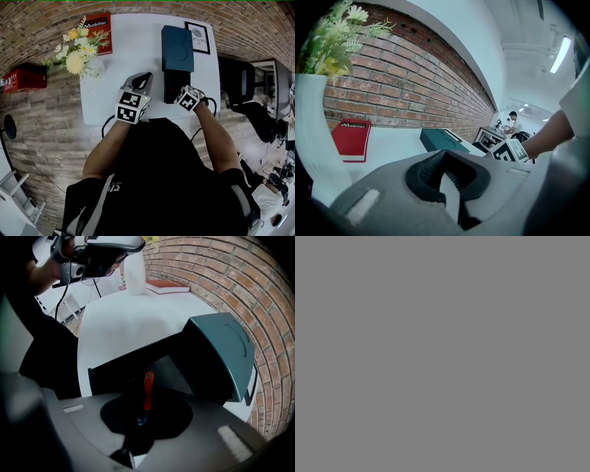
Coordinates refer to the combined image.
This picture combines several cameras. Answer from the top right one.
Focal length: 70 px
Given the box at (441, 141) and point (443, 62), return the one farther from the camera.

point (443, 62)

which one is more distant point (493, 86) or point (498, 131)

point (498, 131)

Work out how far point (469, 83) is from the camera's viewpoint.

roughly 735 millimeters

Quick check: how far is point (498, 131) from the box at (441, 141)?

roughly 2299 millimeters

